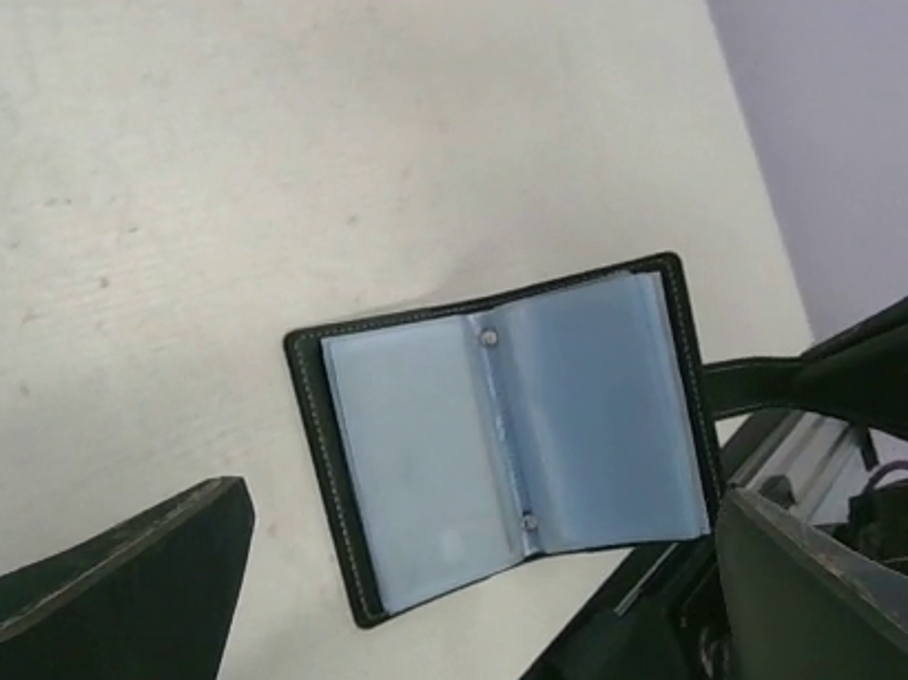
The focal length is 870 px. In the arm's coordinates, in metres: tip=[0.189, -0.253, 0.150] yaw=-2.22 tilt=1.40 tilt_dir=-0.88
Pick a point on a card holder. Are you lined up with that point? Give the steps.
Card holder: pixel (501, 433)
Where the gripper would land if lowered straight down: (90, 590)
Error right in the image ≈ 0.143 m
Error up in the image ≈ 0.083 m
Image right, in the arm's axes = (cos(yaw), sin(yaw)) = (cos(-2.22), sin(-2.22)) = (-0.605, -0.797)
Image up, in the arm's axes = (-sin(yaw), cos(yaw)) = (0.797, -0.605)
Move = error right × image right + error up × image up = 0.143 × (-0.605, -0.797) + 0.083 × (0.797, -0.605) = (-0.020, -0.164) m
New position = tip + move = (0.189, -0.253) + (-0.020, -0.164) = (0.169, -0.417) m
Distance to move = √((-0.020)² + (-0.164)²) = 0.165 m
Lined up (within 0.02 m)? 0.165 ≥ 0.02, so no
